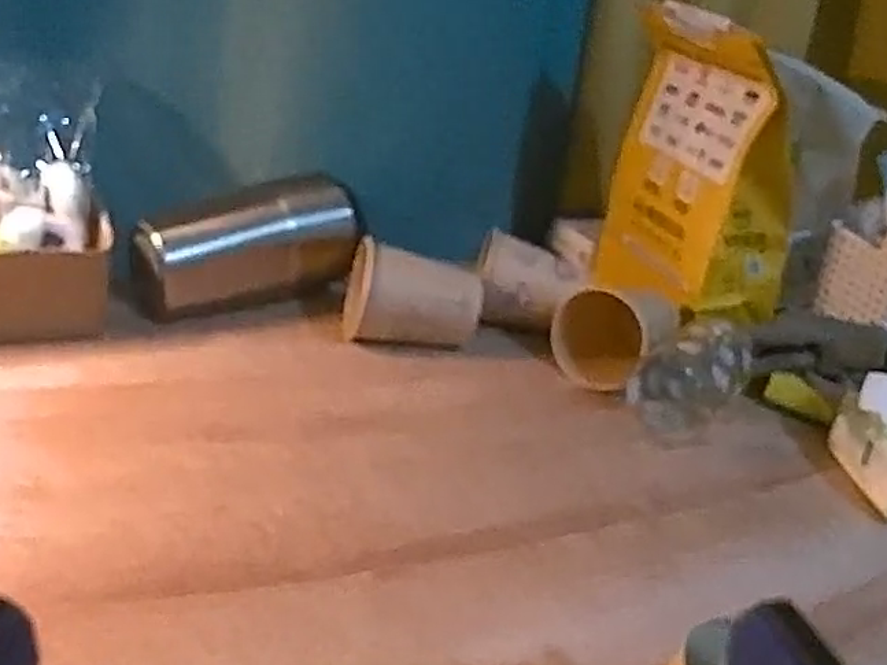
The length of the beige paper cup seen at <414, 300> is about 91mm.
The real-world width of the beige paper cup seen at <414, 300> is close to 59mm.
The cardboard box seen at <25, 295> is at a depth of 492mm.
